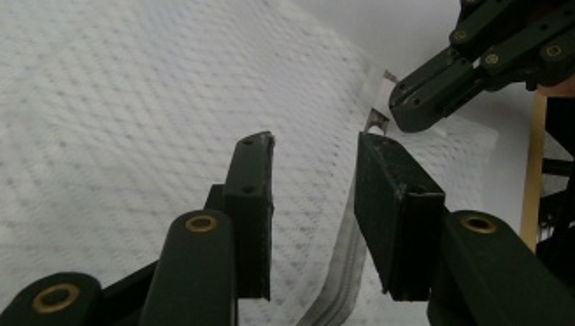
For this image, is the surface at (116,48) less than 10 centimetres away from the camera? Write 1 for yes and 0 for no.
0

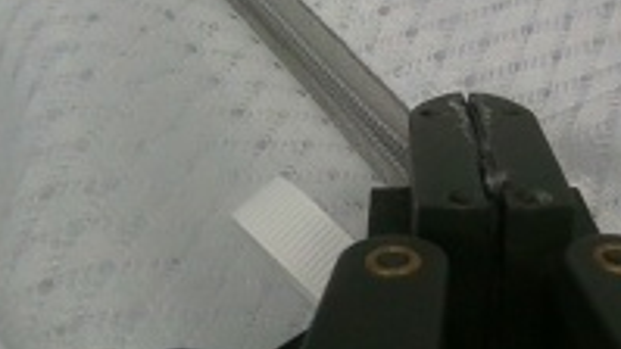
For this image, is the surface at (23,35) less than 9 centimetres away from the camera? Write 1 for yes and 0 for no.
0

